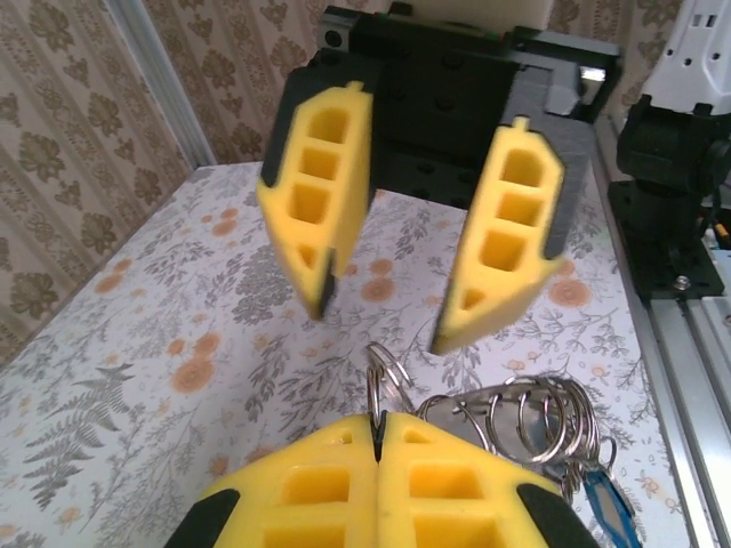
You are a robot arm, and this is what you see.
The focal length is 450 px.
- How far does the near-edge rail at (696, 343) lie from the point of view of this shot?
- Roughly 38.6 centimetres from the viewpoint.
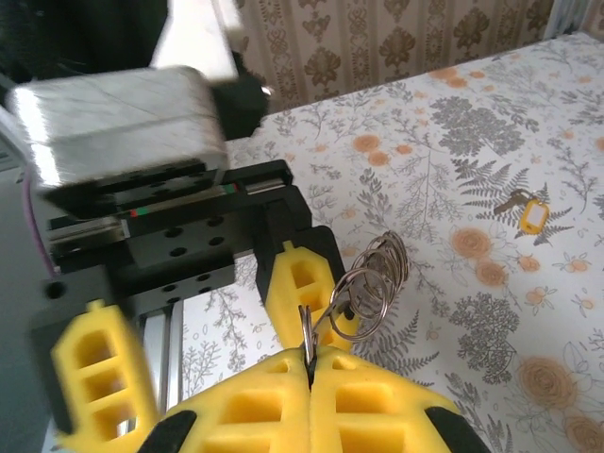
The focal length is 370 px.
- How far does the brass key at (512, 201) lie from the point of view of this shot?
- Roughly 41.9 centimetres from the viewpoint.
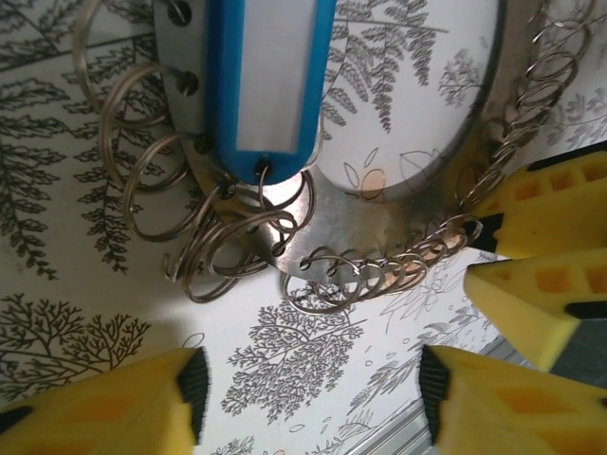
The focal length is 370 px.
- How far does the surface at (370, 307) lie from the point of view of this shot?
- Roughly 14.4 centimetres from the viewpoint.
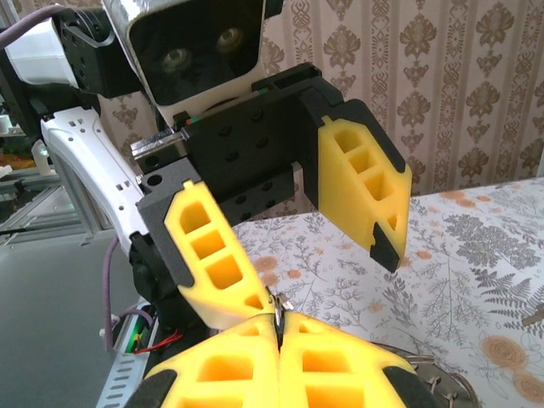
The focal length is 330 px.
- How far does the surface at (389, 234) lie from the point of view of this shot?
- Roughly 12.5 centimetres from the viewpoint.
